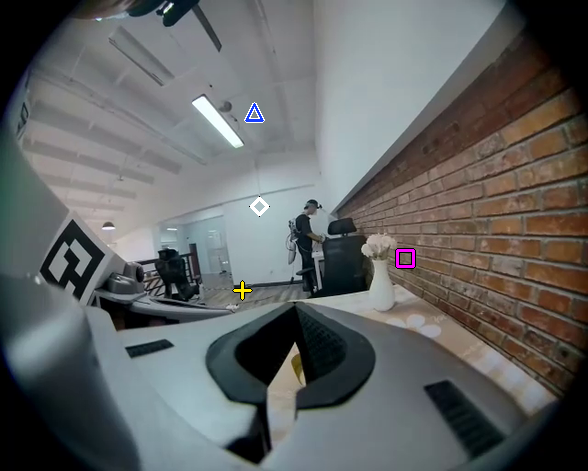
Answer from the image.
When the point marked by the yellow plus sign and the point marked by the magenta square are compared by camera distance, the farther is the point marked by the yellow plus sign.
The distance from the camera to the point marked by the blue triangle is 1.9 m.
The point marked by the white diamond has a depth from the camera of 3.1 m.
